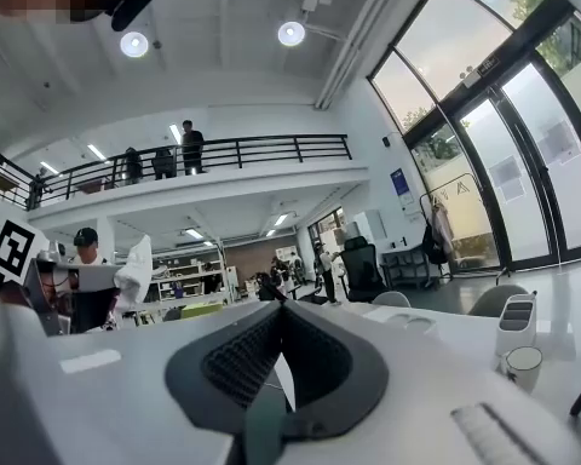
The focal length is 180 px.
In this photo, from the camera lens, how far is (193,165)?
3.047m

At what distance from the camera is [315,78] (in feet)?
12.640

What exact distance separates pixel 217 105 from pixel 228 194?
233.3 centimetres

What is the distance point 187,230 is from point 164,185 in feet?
6.410

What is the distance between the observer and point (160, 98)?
2922mm

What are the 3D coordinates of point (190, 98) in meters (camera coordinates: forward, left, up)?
(3.113, 2.249, 2.957)

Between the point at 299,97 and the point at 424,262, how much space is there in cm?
442.5

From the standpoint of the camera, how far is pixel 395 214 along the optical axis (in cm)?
315.1

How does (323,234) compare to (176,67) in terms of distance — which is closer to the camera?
(176,67)

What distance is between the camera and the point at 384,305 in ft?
3.083

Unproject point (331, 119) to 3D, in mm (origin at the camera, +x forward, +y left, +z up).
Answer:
(3934, -1026, 2769)

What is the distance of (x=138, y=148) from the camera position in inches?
138.55

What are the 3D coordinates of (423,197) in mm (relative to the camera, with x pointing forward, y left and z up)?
(2584, -2173, 517)

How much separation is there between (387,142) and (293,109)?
2.355m

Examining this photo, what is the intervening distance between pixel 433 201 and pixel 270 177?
2.714m

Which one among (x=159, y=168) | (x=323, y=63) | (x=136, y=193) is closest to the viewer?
(x=136, y=193)

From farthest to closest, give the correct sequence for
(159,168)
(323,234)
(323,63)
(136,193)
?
(323,234)
(323,63)
(159,168)
(136,193)

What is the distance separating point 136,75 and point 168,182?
11.114 ft

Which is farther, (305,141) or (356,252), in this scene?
(305,141)

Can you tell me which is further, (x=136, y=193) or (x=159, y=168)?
(x=159, y=168)

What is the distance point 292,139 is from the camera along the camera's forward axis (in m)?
3.550

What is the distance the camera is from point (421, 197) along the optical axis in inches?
101.68

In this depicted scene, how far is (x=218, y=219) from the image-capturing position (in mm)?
4622
